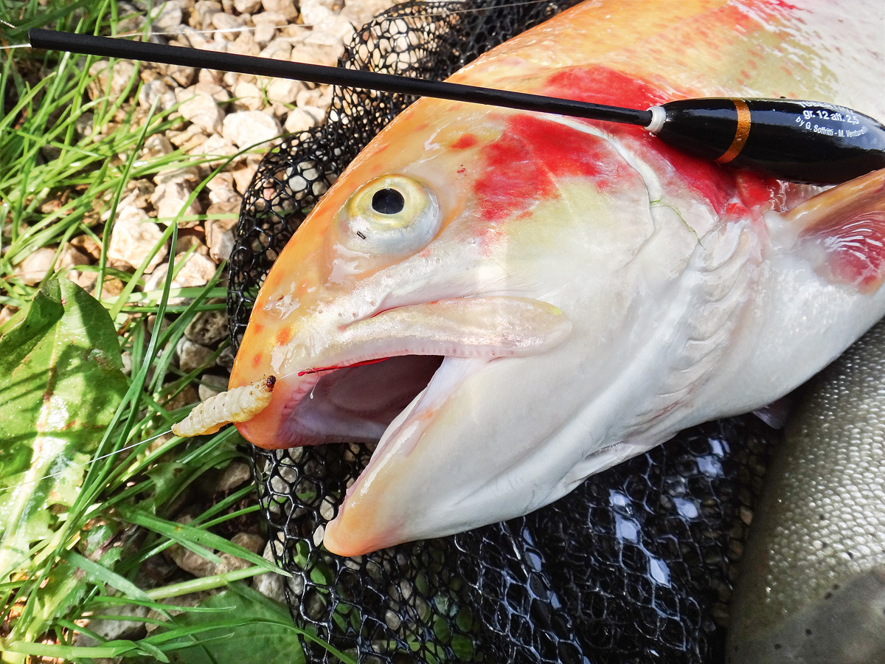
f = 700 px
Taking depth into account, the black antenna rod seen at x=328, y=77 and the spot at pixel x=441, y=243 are 44 mm apart.
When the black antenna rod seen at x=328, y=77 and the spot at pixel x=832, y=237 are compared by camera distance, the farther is the spot at pixel x=832, y=237.
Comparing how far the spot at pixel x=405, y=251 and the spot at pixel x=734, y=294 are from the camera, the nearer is the spot at pixel x=405, y=251.
